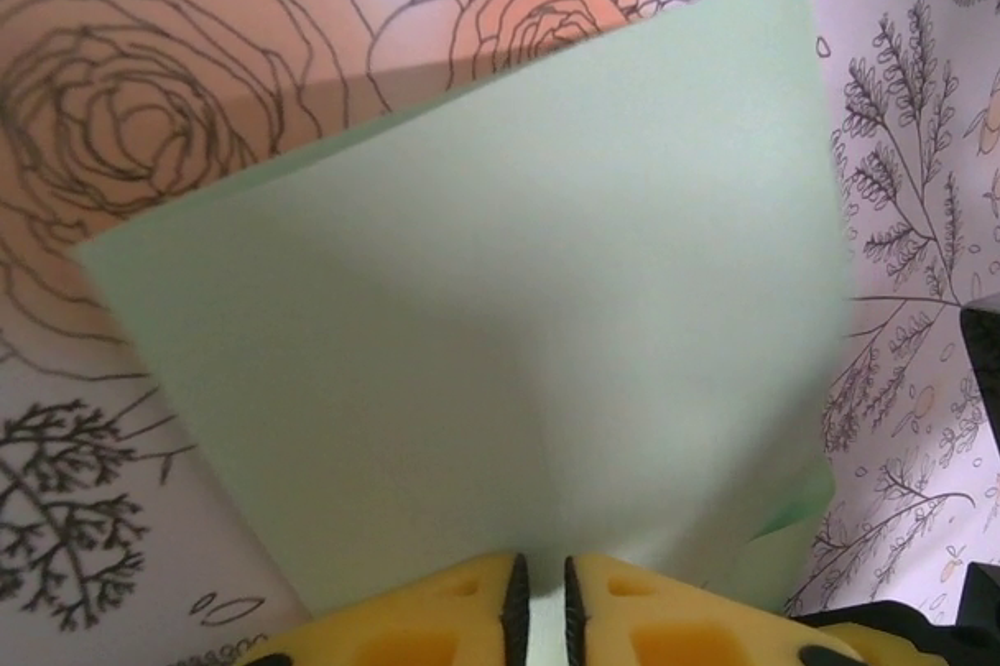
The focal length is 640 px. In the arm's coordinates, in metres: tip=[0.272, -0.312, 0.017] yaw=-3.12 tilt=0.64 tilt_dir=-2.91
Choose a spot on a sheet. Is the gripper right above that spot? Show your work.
Sheet: pixel (495, 316)
Spot straight below the gripper: (535, 574)
Gap right in the image: about -0.006 m
Gap up in the image: about 0.041 m
Image right, in the arm's axes = (cos(yaw), sin(yaw)) = (cos(-3.12), sin(-3.12)) = (-1.000, -0.022)
Image up, in the arm's axes = (-sin(yaw), cos(yaw)) = (0.022, -1.000)
Move = gap right * image right + gap up * image up = -0.006 * (-1.000, -0.022) + 0.041 * (0.022, -1.000) = (0.007, -0.041) m
Goal = tip + move = (0.272, -0.312) + (0.007, -0.041) = (0.279, -0.353) m
Distance to move = sqrt(0.007^2 + (-0.041)^2) = 0.042 m
Lined up (within 0.02 m)? 0.042 >= 0.02, so no
